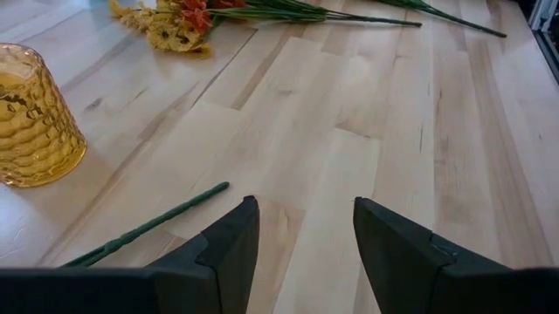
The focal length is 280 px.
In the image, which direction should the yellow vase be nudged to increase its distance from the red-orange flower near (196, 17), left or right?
left
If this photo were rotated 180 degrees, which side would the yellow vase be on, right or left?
right
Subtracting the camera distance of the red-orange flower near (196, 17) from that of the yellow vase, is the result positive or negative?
negative
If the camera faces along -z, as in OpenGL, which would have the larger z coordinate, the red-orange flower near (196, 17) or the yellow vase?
the yellow vase
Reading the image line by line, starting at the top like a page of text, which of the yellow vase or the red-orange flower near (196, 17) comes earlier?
the red-orange flower
